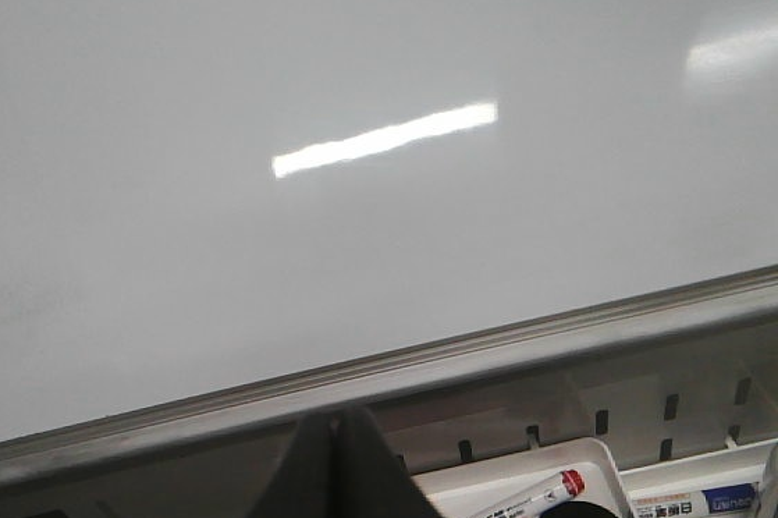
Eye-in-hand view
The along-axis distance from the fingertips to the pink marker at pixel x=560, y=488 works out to 227 millimetres.
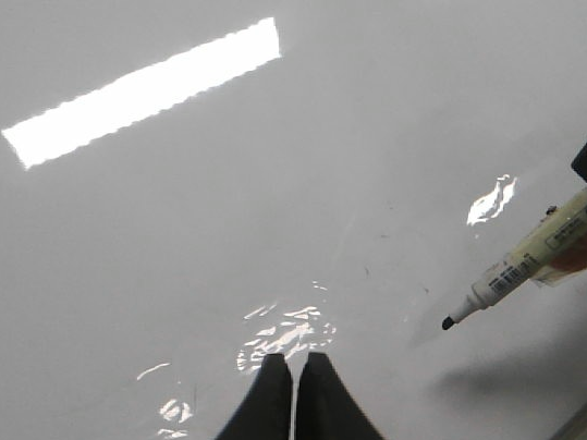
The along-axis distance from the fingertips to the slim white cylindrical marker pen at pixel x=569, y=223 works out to 120 millimetres.
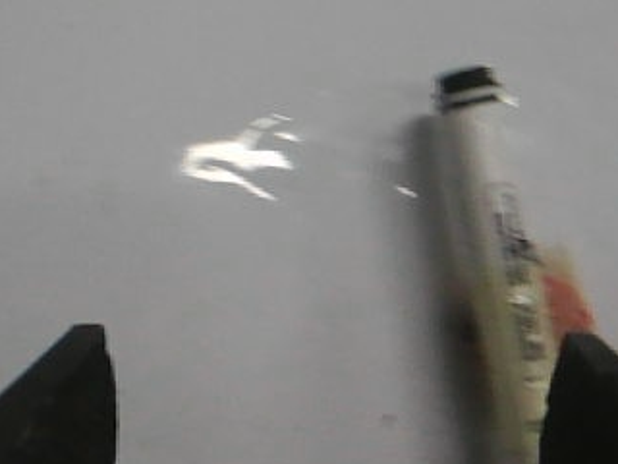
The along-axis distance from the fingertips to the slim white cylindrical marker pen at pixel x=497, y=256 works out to 96 millimetres.
